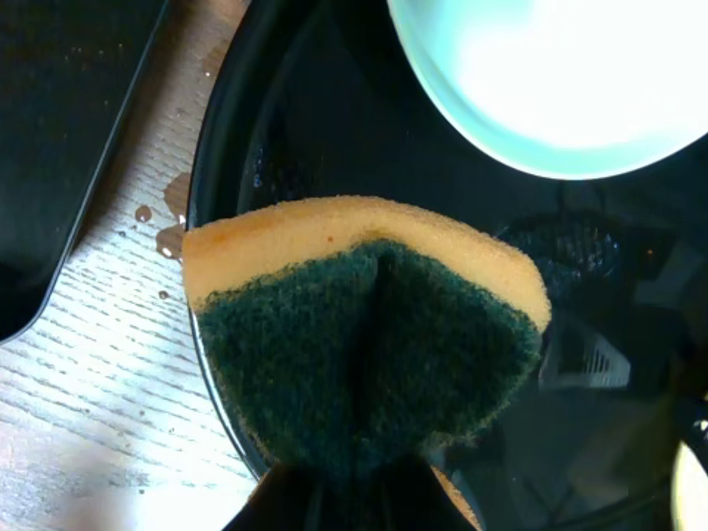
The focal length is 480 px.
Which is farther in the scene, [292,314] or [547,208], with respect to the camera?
[547,208]

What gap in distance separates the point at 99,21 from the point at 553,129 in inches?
6.70

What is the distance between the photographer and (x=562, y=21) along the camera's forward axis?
17.4cm

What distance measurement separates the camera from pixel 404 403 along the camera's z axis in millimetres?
70

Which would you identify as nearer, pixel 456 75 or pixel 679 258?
pixel 456 75

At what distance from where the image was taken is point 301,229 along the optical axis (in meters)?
0.073

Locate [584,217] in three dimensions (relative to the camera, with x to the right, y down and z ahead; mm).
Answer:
(106, -22, 219)

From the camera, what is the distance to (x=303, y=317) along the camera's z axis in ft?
0.224

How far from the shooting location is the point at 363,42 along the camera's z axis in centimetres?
17.8

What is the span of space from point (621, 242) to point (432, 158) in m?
0.105

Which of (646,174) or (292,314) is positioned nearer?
(292,314)

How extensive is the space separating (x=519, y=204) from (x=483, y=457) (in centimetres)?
13.1

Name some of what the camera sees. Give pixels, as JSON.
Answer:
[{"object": "sponge", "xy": [368, 332]}]

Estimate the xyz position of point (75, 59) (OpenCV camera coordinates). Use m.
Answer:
(-0.095, -0.070, 0.161)

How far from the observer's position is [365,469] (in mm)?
69

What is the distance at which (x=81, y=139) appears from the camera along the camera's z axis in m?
0.169

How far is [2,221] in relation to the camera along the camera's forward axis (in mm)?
171

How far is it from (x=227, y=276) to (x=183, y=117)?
0.128 m
